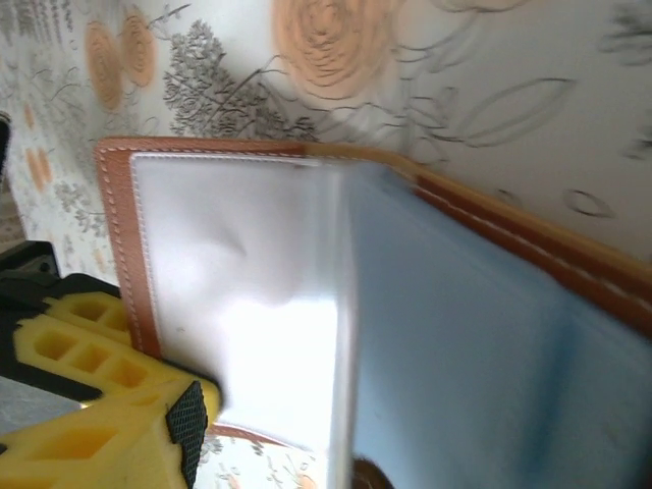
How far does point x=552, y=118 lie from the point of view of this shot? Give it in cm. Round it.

Roughly 7 cm.

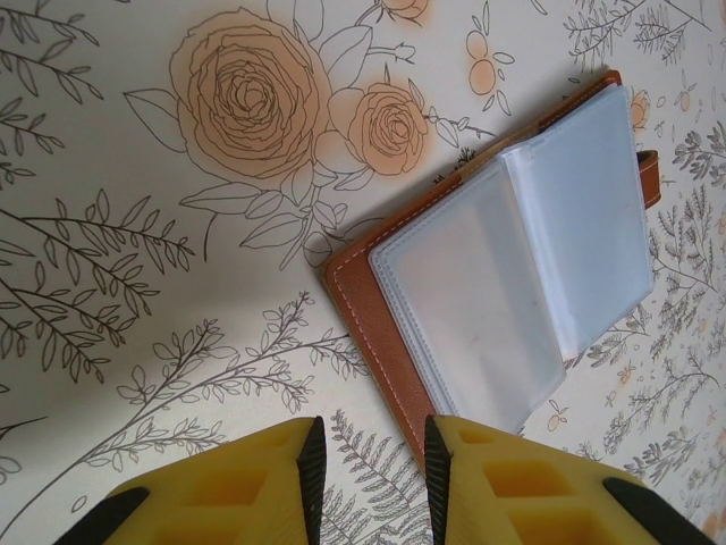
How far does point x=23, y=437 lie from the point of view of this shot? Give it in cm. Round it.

Roughly 9 cm.

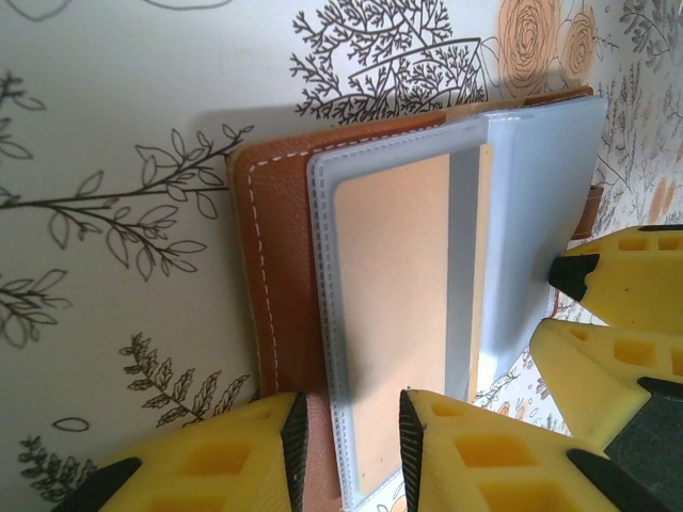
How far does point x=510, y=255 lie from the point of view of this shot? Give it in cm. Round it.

Roughly 14 cm.

